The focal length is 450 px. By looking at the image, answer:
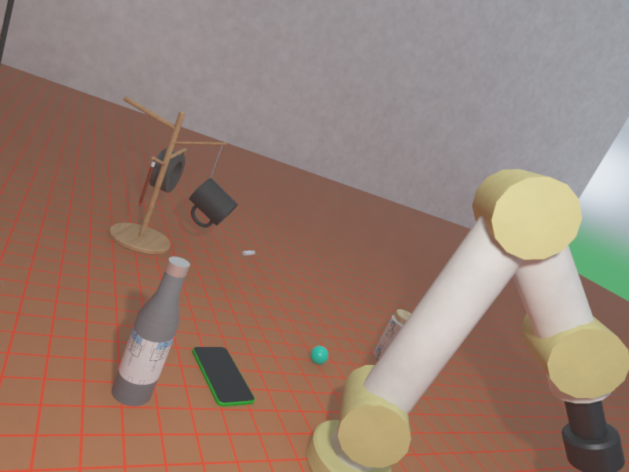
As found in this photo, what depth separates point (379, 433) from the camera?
25.25 inches

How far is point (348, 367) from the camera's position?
3.358 ft

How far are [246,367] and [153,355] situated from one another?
258mm

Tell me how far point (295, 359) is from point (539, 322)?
20.18 inches

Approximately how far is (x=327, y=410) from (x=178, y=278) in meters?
0.413

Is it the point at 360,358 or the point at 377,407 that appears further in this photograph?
the point at 360,358

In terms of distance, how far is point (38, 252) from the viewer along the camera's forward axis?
934 mm

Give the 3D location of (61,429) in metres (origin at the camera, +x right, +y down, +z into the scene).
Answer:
(-0.328, 0.251, 0.579)

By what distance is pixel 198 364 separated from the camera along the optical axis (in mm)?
808

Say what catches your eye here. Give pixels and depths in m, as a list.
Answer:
- ball [319, 355]: 0.961 m
- bottle [151, 338]: 0.628 m
- phone [222, 377]: 0.795 m

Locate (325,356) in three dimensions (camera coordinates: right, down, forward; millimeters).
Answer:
(23, 261, 965)

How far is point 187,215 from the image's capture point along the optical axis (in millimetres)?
1510

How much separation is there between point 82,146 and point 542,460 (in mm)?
1812

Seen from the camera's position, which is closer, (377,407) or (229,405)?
(377,407)

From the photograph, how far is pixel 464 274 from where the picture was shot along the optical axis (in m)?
0.598

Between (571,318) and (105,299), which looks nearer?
(571,318)

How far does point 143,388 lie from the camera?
657 mm

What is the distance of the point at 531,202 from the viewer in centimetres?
54.3
